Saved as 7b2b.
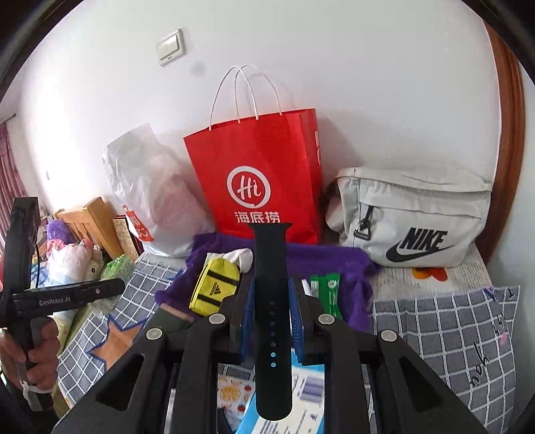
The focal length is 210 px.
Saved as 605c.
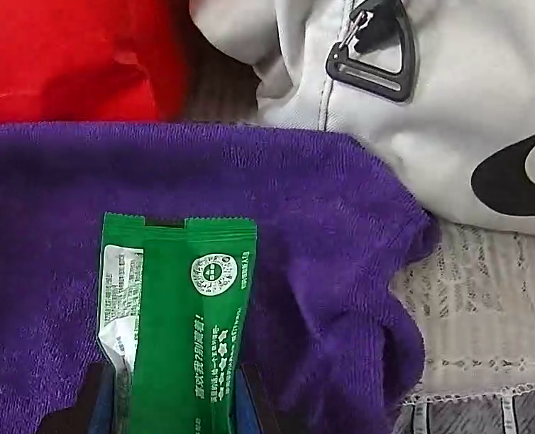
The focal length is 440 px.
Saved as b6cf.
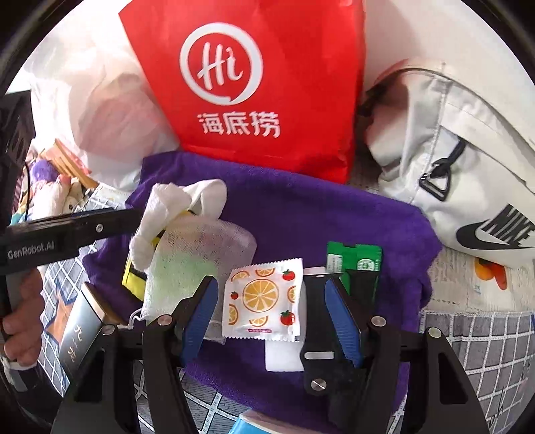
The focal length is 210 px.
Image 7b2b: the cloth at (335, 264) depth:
37 cm.
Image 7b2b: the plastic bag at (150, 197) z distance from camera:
36 cm.
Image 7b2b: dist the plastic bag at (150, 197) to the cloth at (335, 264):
38 cm.
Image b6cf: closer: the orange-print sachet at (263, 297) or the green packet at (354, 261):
The orange-print sachet.
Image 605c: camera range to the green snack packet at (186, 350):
11 cm.
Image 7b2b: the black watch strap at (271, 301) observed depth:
11 cm.
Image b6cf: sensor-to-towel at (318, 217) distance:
21 cm.
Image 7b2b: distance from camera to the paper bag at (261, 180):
35 cm.
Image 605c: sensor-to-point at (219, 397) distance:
11 cm.
